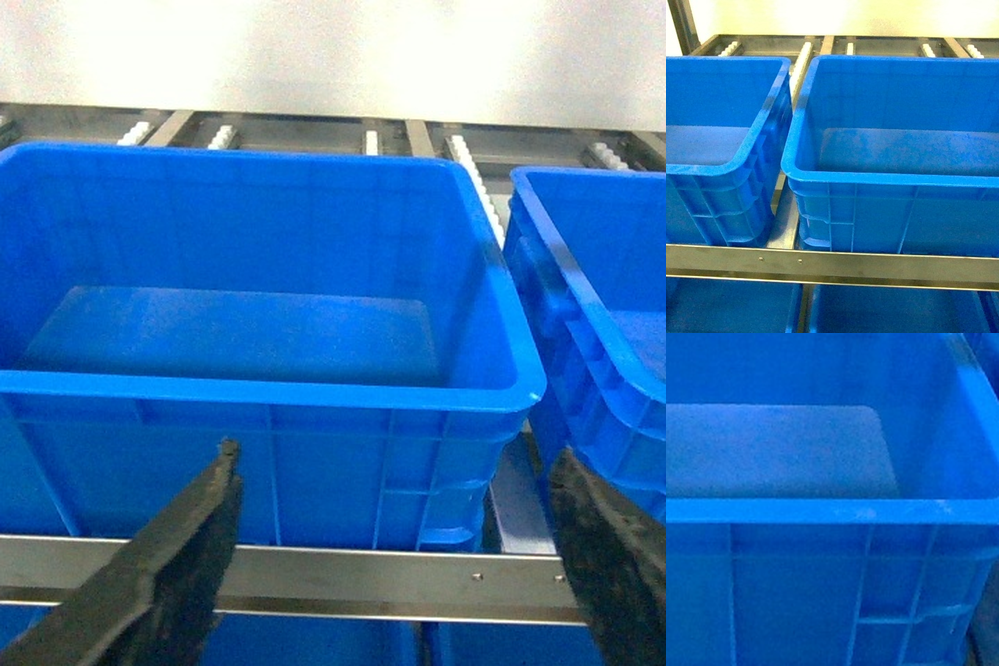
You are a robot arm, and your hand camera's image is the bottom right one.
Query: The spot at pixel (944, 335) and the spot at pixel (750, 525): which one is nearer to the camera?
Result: The spot at pixel (750, 525) is in front.
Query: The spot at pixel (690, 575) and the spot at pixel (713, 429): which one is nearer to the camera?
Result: The spot at pixel (690, 575) is in front.
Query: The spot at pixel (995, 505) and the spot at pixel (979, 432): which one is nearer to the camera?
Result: The spot at pixel (995, 505) is in front.
